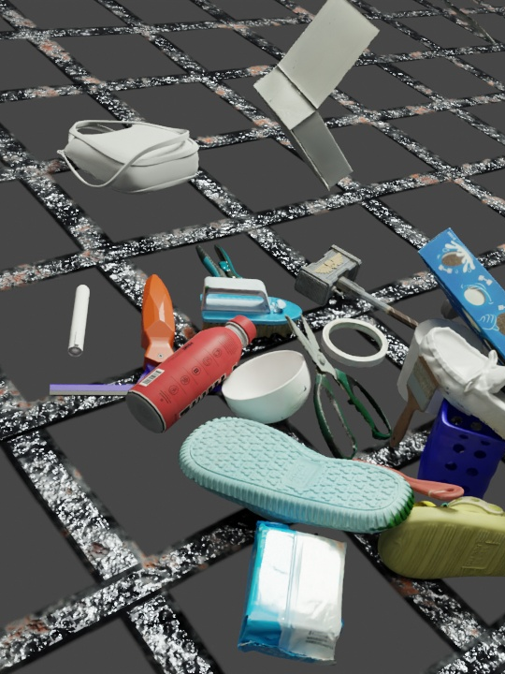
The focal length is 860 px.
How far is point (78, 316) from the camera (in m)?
1.081
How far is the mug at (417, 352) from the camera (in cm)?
113.5
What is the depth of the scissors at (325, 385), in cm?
99.8
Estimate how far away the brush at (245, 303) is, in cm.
114.4
